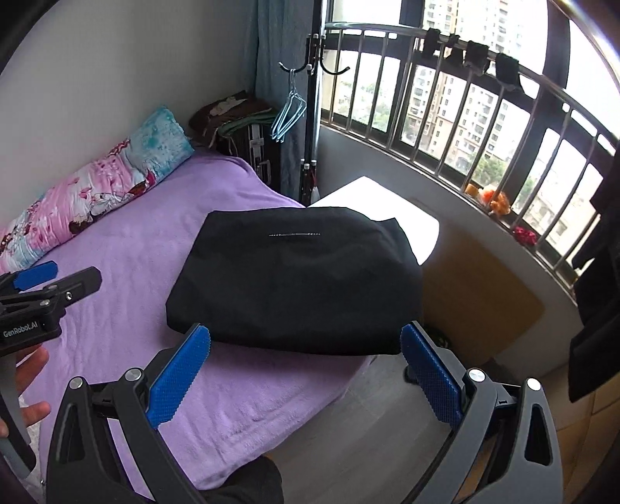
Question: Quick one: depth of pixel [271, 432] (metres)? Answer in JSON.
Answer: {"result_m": 0.43}

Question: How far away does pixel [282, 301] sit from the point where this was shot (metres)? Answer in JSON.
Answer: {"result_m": 0.48}

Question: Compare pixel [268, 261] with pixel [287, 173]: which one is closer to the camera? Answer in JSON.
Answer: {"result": "pixel [268, 261]"}

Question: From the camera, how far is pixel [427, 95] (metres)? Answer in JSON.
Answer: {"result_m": 0.69}

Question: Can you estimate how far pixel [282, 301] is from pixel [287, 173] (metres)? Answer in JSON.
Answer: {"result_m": 0.98}

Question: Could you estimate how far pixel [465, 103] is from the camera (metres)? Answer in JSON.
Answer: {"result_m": 0.58}

